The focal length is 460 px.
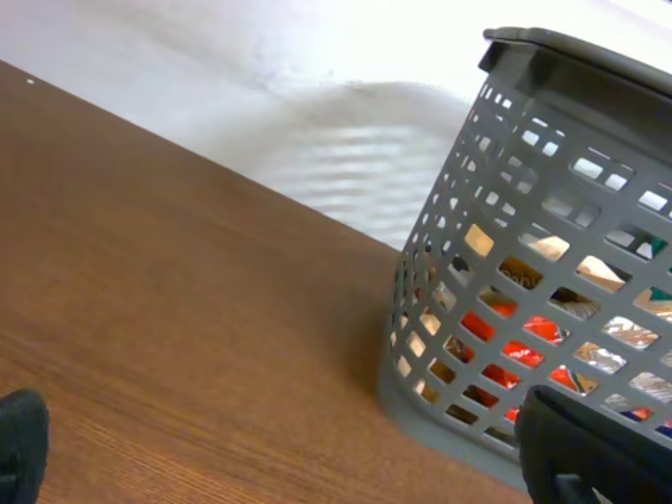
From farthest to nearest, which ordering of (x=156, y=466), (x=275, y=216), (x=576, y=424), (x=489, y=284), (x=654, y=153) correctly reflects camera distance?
(x=275, y=216) > (x=489, y=284) > (x=156, y=466) > (x=654, y=153) > (x=576, y=424)

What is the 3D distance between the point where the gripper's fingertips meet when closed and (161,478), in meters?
0.199

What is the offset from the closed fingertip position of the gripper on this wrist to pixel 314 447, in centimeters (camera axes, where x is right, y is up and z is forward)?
(-0.6, -10.1, 21.7)

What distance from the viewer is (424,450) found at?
1.174ft

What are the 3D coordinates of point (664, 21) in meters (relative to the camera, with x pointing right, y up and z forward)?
(0.346, 0.244, 0.509)

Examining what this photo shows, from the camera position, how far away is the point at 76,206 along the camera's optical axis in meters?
0.406

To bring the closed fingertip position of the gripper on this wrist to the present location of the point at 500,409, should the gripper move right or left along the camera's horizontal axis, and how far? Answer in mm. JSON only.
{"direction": "right", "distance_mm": 41}

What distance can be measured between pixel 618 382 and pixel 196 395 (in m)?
0.265

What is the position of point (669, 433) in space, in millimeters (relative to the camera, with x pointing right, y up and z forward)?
(213, -117, 308)

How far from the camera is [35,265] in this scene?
0.327 meters

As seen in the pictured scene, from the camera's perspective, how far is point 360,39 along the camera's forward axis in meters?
0.541

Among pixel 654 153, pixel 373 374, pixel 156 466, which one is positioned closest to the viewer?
pixel 654 153

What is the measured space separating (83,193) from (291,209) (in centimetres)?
26.2

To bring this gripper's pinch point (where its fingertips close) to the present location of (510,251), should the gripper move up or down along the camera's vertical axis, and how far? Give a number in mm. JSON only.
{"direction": "up", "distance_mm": 34}

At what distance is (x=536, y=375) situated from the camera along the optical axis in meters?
0.296

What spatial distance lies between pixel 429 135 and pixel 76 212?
1.357 ft

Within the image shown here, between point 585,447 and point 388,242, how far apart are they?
582mm

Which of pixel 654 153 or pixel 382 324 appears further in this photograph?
pixel 382 324

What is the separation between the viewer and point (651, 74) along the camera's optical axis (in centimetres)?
19.9

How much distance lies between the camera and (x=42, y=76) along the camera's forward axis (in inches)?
23.50

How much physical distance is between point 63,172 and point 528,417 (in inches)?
19.16

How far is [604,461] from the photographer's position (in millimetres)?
68

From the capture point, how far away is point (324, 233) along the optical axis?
0.596 metres

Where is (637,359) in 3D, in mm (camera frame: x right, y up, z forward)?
(174, -62, 276)

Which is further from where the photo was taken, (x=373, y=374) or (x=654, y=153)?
(x=373, y=374)

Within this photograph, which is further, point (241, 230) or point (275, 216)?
point (275, 216)

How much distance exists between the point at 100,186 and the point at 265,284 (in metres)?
0.200
